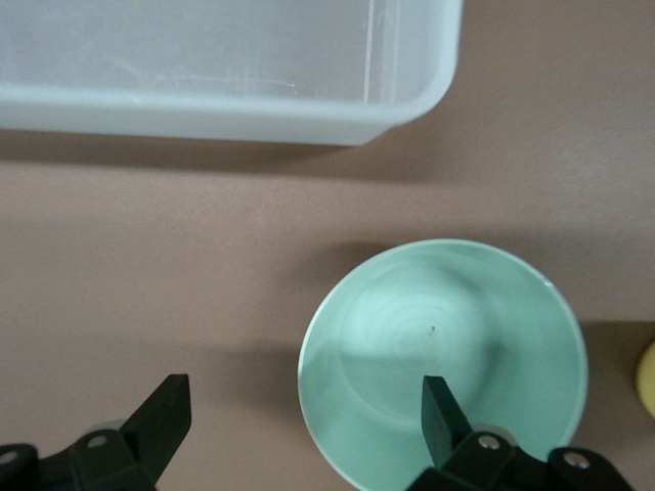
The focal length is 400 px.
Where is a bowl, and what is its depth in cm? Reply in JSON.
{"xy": [461, 311], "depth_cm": 20.7}
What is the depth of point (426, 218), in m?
0.203
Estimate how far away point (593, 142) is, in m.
0.197
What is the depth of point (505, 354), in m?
0.204
